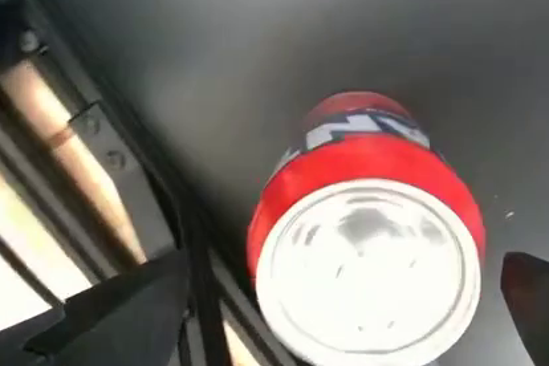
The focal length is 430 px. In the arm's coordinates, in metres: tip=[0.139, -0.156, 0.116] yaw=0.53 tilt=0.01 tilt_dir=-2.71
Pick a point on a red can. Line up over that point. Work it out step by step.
Red can: at (367, 265)
Going straight down, the gripper lands at: (346, 267)
Error right in the image ~ 0.005 m
Error up in the image ~ 0.003 m
Image right, in the arm's axes = (cos(yaw), sin(yaw)) = (cos(0.53), sin(0.53)) = (0.863, 0.506)
Image up, in the arm's axes = (-sin(yaw), cos(yaw)) = (-0.506, 0.863)
Move = error right * image right + error up * image up = 0.005 * (0.863, 0.506) + 0.003 * (-0.506, 0.863) = (0.003, 0.005) m
New position = tip + move = (0.139, -0.156) + (0.003, 0.005) = (0.142, -0.151) m
Length of the move = sqrt(0.003**2 + 0.005**2) = 0.006 m
Lined up already (within 0.02 m)? 0.006 < 0.02, so yes
